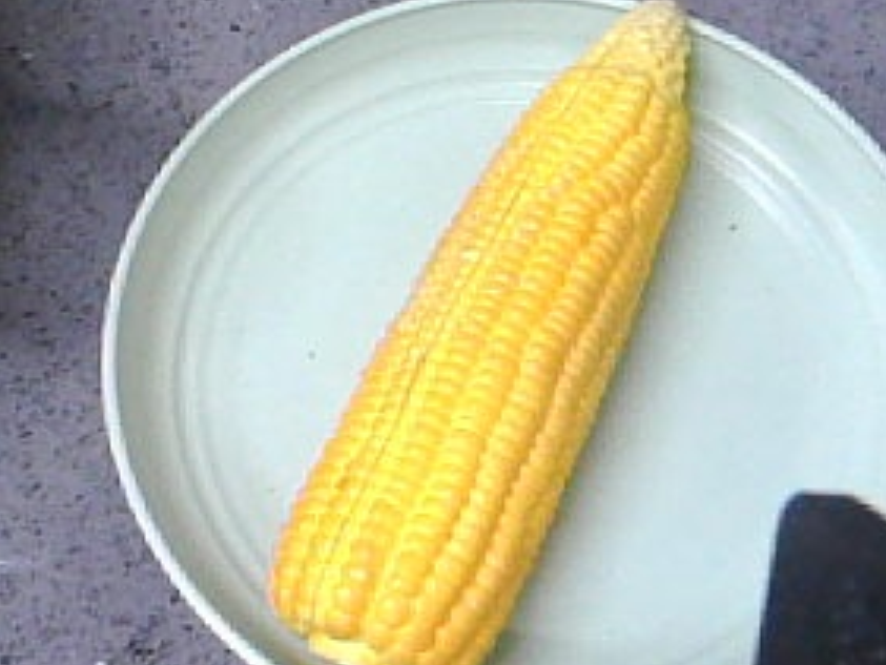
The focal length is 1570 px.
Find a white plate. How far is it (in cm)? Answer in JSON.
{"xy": [799, 357], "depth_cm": 37.2}
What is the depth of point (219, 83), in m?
0.442
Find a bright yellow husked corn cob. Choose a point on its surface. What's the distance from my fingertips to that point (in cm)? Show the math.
Where the fingertips would meet: pixel (302, 604), depth ≈ 12.0 cm
Bright yellow husked corn cob: pixel (436, 483), depth ≈ 32.6 cm
Ahead = object depth − fingertip depth = 32.6 − 12.0 = 20.6 cm
Right of the fingertips ≈ 2.8 cm
Down from the fingertips ≈ 2.6 cm
Total distance = √(ahead² + right² + down²) = √(20.6² + 2.8² + 2.6²) = 21.0 cm
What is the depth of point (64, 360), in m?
0.402
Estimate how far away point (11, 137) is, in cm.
43.9
